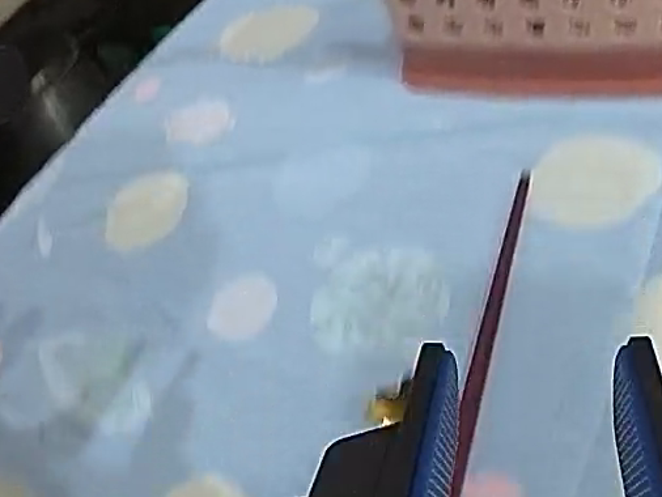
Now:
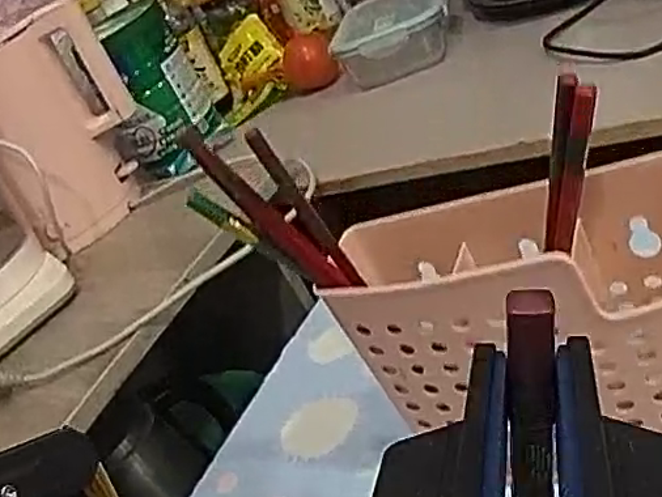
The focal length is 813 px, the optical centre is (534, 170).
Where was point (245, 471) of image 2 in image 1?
[169, 75]
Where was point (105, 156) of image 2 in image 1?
out of view
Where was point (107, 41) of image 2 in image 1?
out of view
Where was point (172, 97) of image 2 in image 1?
out of view
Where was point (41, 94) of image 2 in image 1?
out of view
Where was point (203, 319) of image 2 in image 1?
out of view
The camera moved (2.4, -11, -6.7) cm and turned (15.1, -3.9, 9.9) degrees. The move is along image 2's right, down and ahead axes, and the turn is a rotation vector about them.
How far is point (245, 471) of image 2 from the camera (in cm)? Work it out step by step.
Match in image 1: (169, 75)
Lens distortion: too large to triangulate
Estimated depth ~ 50.1 cm
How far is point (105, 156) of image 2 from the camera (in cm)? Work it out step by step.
Match in image 1: out of view, so can't triangulate
Estimated depth ~ 80.5 cm
